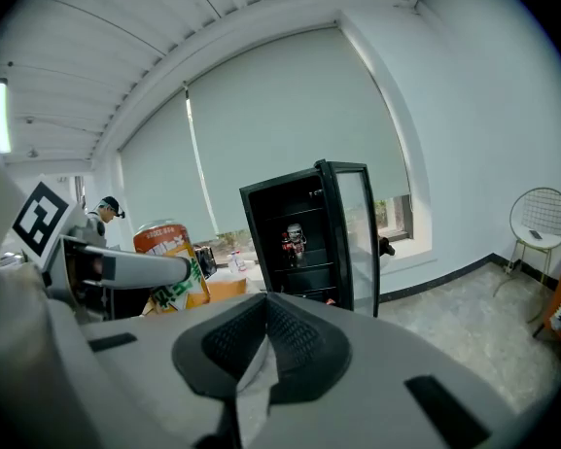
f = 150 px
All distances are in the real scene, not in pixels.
The Euclidean distance from the spot at 250,163 to the spot at 192,259 measures 116 centimeters.
The estimated distance from the spot at 192,184 to the spot at 342,242 is 142 centimeters.
Judging by eye, the spot at 192,184 is 130 centimeters from the camera.
The spot at 190,256 and the spot at 185,274 differ in depth, and the closer of them is the spot at 185,274.
From the viewpoint of this photo, the spot at 250,163 is 116 centimeters away.
Taking depth into account, the spot at 185,274 and the spot at 190,256 are 3 centimeters apart.
Measured from the camera, the spot at 192,259 is 14 centimeters away.
